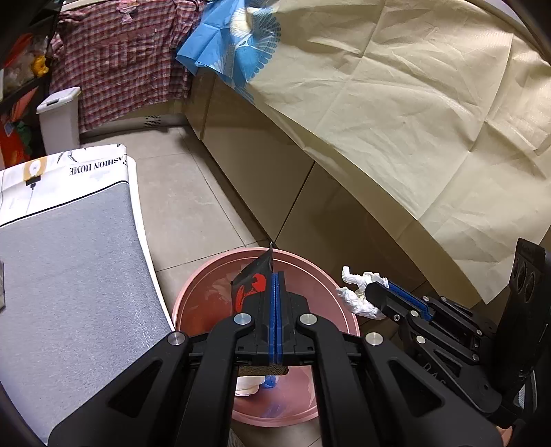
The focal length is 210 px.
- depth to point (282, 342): 2.8 inches
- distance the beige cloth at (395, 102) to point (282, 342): 11.2 inches
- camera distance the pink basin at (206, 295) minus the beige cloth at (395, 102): 3.2 inches
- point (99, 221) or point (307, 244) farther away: point (307, 244)
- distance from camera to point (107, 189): 9.3 inches
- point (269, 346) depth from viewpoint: 2.7 inches
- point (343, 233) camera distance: 15.0 inches
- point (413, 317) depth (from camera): 4.4 inches
